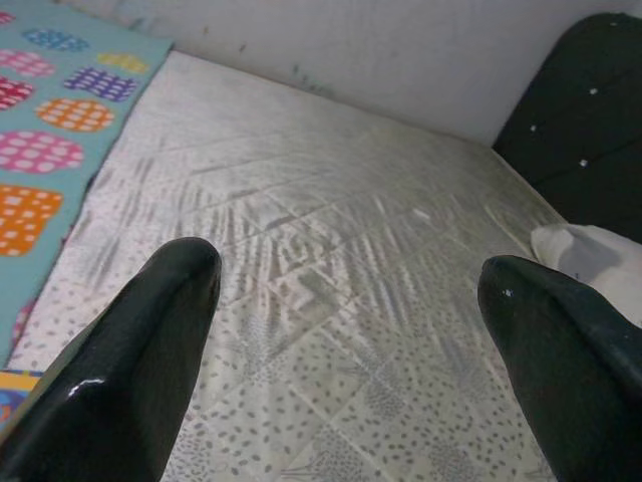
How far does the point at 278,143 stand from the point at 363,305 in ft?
1.627

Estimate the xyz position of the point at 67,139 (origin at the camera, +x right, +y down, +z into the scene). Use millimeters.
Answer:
(-424, -171, 674)

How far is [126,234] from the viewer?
55.7 cm

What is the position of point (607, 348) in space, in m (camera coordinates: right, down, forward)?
(0.043, 0.016, 0.062)

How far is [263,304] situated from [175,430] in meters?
0.468

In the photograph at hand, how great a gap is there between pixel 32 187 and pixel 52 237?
0.359ft

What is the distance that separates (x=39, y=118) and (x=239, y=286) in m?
0.475

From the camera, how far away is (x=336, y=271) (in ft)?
2.143

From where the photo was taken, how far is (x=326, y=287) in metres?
0.614

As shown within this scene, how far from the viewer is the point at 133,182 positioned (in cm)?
65.1

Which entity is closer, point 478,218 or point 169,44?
point 478,218

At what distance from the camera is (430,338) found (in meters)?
0.605

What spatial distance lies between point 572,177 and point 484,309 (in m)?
1.345

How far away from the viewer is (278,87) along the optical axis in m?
1.262

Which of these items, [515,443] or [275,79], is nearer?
[515,443]

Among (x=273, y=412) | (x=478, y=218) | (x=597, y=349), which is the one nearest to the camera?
(x=597, y=349)

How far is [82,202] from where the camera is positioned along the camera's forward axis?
1.883ft

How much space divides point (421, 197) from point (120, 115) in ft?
2.214

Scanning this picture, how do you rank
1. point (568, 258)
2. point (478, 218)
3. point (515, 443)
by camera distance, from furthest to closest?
point (478, 218) → point (568, 258) → point (515, 443)

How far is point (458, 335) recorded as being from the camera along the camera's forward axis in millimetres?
635

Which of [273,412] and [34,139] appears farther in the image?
[34,139]

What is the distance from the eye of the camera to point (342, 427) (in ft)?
1.456

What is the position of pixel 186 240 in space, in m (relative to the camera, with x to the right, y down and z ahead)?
(-0.033, 0.000, 0.096)
